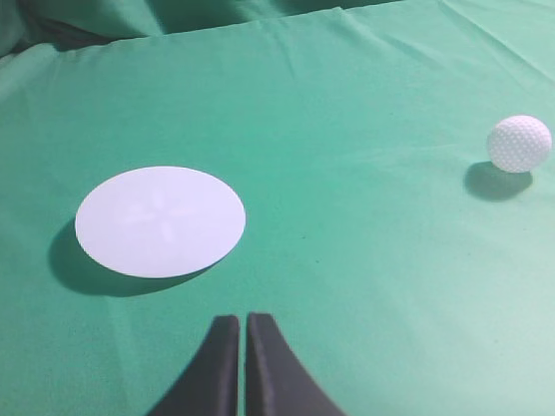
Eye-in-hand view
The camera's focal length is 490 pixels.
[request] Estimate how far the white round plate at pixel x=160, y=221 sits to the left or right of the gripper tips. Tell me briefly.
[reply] 6 cm left, more or less.
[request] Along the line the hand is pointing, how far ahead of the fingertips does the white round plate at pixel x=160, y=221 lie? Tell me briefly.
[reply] 22 cm.
